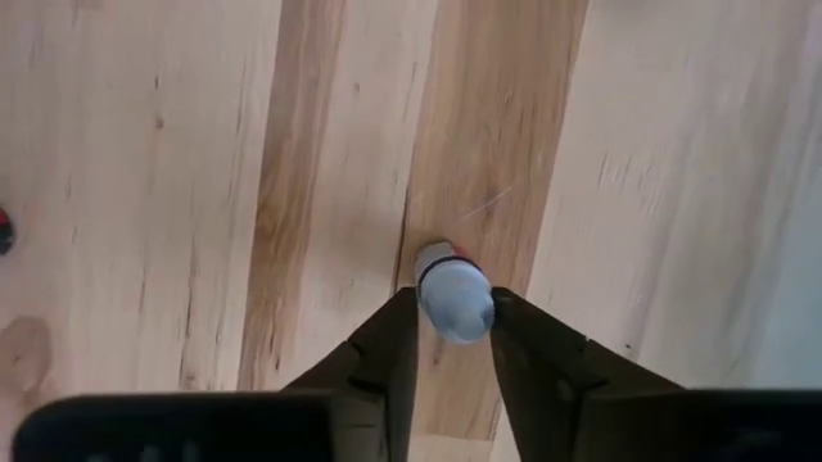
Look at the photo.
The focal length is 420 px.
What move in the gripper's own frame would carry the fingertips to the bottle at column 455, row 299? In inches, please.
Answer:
left 0.1 inches / up 0.4 inches / back 0.6 inches
